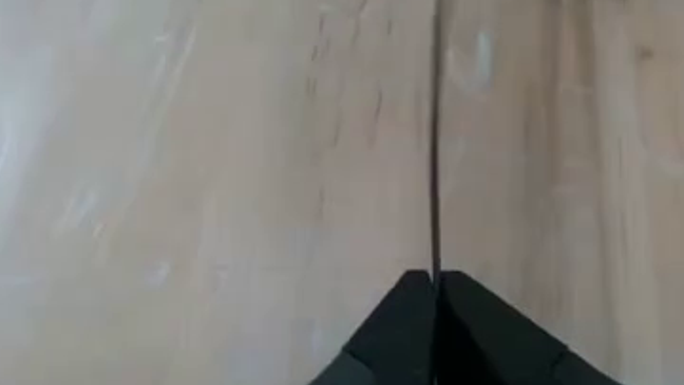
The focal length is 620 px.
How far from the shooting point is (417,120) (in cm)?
12.8

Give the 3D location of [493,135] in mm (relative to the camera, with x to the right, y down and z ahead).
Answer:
(31, -11, 123)

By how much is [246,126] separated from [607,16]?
8.2 cm

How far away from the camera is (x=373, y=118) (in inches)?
5.14

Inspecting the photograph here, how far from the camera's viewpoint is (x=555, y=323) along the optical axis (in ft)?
0.334

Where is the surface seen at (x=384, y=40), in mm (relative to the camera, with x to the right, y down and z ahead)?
(10, -34, 140)

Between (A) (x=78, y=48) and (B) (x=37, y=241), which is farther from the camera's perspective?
(A) (x=78, y=48)

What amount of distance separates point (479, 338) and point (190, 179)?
76mm

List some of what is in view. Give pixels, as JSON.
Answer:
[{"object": "thin black zip tie", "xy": [434, 148]}]

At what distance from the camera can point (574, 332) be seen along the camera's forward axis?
0.100 meters

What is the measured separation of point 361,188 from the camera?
4.85 inches

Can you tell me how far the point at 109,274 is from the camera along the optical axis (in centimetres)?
12.5

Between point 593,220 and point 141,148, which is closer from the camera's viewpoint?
point 593,220

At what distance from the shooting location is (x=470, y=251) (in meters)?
0.113

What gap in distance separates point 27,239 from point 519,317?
103 millimetres

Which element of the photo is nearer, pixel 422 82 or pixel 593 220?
pixel 593 220

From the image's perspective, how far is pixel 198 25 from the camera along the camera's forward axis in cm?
15.2
